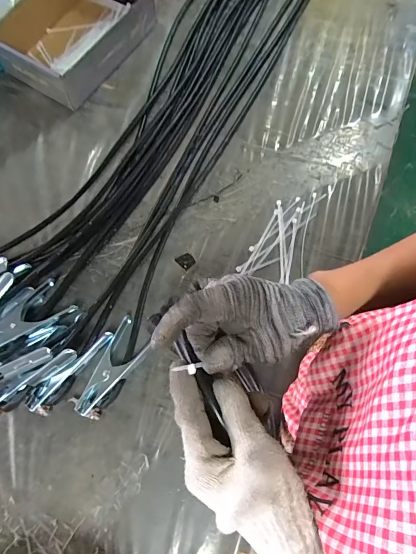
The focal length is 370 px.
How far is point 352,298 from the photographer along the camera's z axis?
0.299m

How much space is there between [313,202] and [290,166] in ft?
0.240

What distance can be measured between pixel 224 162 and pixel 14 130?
1.182 ft

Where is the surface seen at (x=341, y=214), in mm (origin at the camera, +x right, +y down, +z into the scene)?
(197, -90, 556)

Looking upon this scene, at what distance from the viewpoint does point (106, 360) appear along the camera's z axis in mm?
468

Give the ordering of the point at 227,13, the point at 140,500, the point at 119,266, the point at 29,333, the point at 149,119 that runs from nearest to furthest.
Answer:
the point at 140,500
the point at 29,333
the point at 119,266
the point at 149,119
the point at 227,13

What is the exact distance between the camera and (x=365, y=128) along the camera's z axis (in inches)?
24.09

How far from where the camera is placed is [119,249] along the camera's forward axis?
0.549m

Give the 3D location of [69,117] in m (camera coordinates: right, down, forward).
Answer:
(-0.233, -0.264, 0.639)

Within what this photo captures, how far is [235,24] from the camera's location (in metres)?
0.694

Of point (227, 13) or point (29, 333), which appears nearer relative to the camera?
point (29, 333)

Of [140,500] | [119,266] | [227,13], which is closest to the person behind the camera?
[140,500]

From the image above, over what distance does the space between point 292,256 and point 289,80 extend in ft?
1.080

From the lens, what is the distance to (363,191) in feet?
1.861

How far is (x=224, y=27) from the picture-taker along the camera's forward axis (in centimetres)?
69.2

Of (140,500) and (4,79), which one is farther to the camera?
(4,79)

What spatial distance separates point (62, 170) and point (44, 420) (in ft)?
1.246

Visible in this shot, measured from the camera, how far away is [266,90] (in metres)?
0.649

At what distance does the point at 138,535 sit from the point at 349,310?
1.179 ft

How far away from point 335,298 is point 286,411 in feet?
0.485

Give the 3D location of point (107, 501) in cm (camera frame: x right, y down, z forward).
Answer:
(-12.0, 27.1, 42.6)

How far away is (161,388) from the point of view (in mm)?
474

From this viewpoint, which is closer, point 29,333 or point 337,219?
point 29,333
